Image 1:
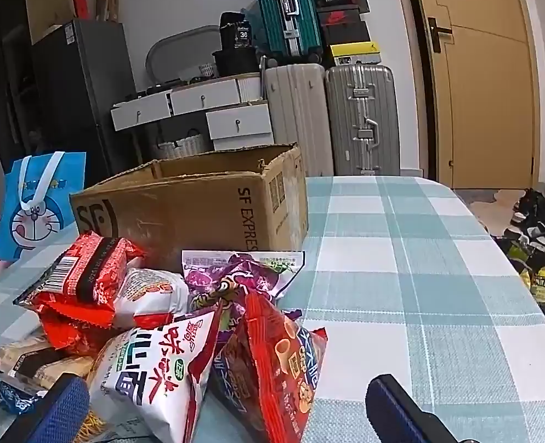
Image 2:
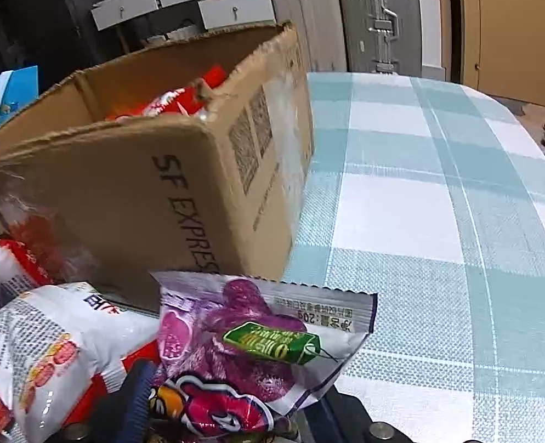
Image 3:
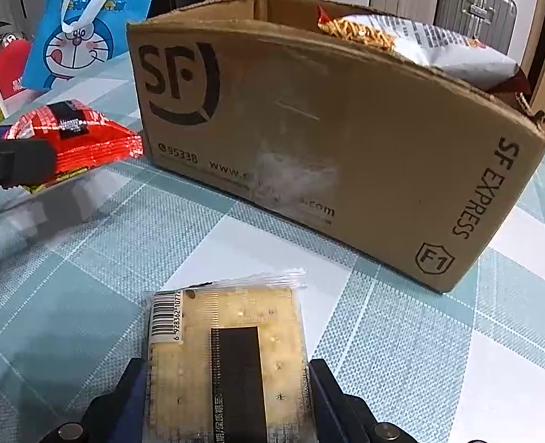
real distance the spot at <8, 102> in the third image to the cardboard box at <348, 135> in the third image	0.856 metres
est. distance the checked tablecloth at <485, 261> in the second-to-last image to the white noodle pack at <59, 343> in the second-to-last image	0.227 metres
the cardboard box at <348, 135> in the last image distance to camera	0.150 metres
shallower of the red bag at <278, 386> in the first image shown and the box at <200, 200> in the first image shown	the red bag
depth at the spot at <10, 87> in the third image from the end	2.270 metres
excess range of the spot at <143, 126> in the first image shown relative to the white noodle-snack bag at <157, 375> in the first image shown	2.141 metres
